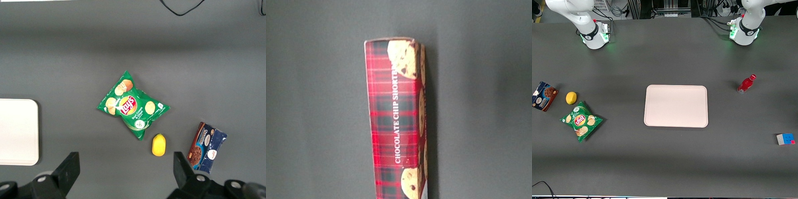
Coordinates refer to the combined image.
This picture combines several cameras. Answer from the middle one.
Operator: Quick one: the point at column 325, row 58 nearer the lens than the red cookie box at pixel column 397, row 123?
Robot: No
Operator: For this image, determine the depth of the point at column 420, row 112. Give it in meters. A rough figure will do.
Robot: 0.24 m
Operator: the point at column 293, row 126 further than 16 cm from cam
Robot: Yes
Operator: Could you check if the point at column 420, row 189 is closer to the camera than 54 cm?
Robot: Yes
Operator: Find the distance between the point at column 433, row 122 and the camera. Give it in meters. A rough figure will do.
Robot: 0.29 m
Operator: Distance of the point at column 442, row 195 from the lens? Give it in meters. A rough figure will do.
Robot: 0.30 m
